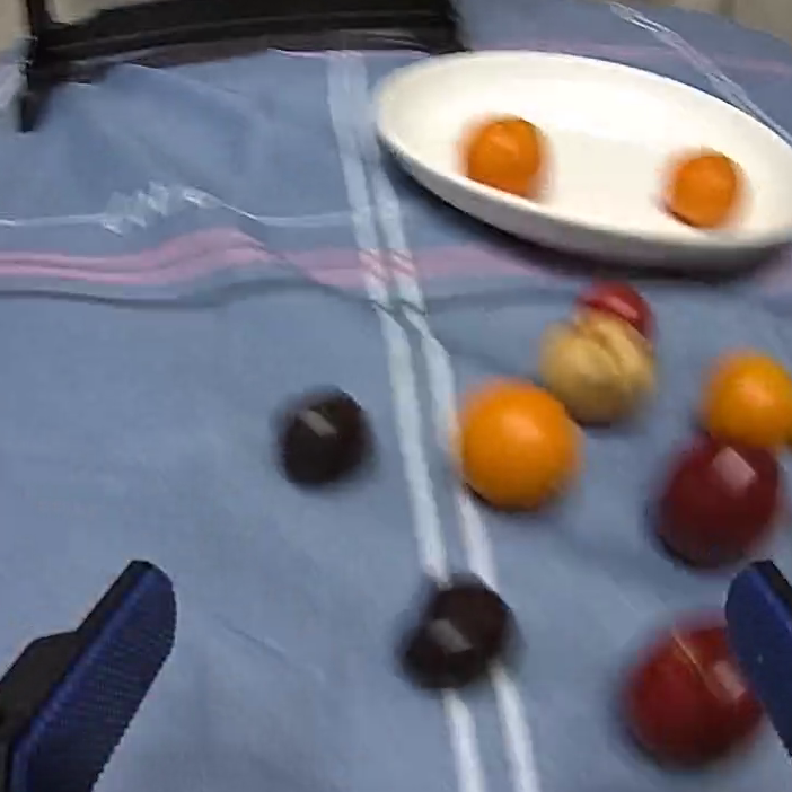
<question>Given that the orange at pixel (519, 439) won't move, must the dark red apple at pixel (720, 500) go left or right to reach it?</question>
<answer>left</answer>
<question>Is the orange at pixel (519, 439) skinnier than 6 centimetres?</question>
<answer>yes</answer>
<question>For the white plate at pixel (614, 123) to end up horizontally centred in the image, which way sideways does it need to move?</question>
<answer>left</answer>
